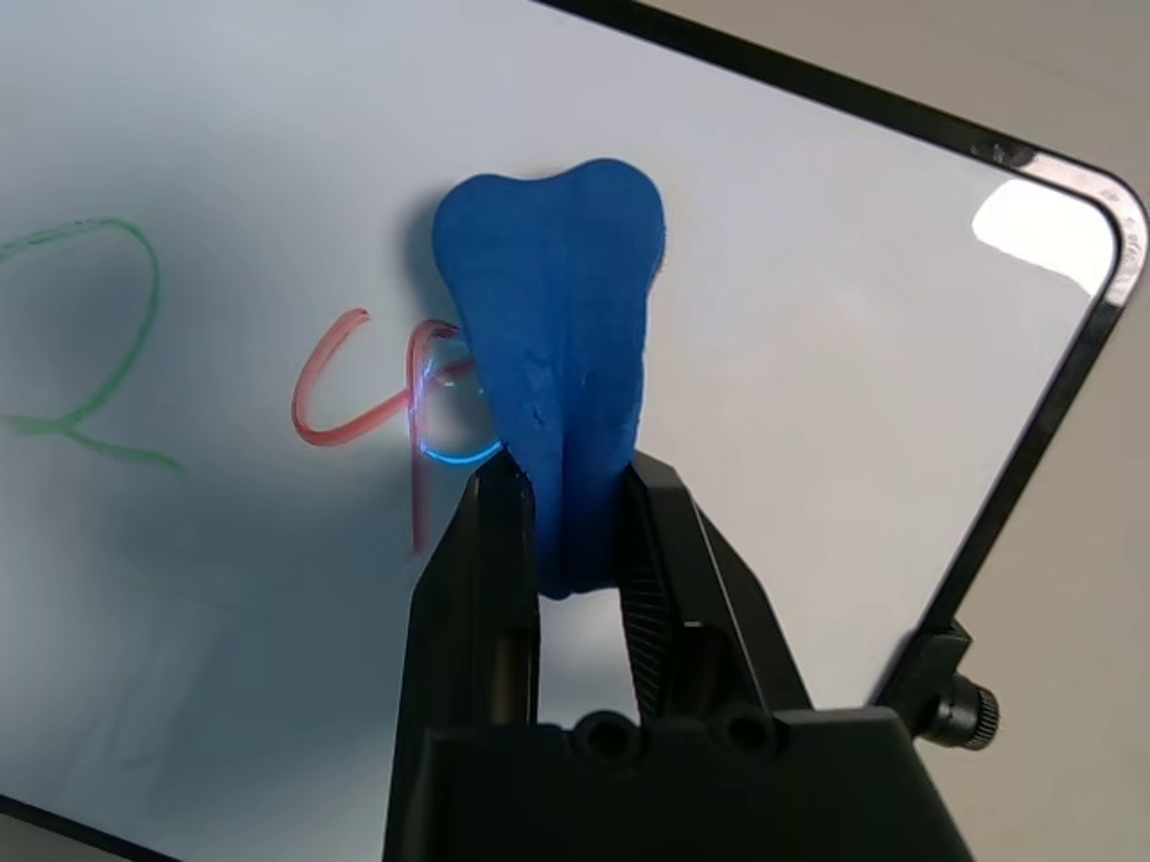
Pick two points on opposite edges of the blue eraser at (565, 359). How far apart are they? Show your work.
Actual span: about 7.2 cm
Edges: (541, 180), (597, 588)
Apparent span = sqrt((597 - 541)^2 + (588 - 180)^2) = 412 px
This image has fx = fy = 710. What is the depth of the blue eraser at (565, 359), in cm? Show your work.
Depth = focal length * actual span / apparent span = 710 * 7.2 / 412 = 12.4 cm
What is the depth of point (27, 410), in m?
0.173
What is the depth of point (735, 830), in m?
0.059
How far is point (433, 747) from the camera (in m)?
0.064
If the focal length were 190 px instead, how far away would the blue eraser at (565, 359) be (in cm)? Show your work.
Depth = focal length * actual span / apparent span = 190 * 7.2 / 412 = 3.3 cm
